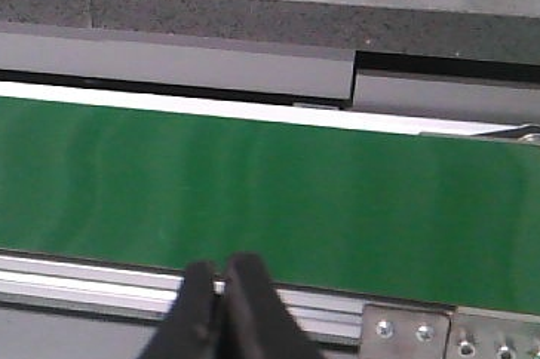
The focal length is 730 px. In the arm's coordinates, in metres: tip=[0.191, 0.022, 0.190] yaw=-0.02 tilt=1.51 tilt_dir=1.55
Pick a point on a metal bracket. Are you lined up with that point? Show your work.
Metal bracket: at (407, 355)
Spot straight below the gripper: below the image
Gap right in the image ≈ 0.079 m
Gap up in the image ≈ 0.140 m
Image right, in the arm's axes = (cos(yaw), sin(yaw)) = (cos(-0.02), sin(-0.02)) = (1.000, -0.020)
Image up, in the arm's axes = (-sin(yaw), cos(yaw)) = (0.020, 1.000)
Move = gap right × image right + gap up × image up = 0.079 × (1.000, -0.020) + 0.140 × (0.020, 1.000) = (0.082, 0.138) m
Target = tip + move = (0.191, 0.022) + (0.082, 0.138) = (0.273, 0.160) m
Length of the move = √(0.082² + 0.138²) = 0.161 m
Lined up (within 0.02 m)? 0.161 ≥ 0.02, so no
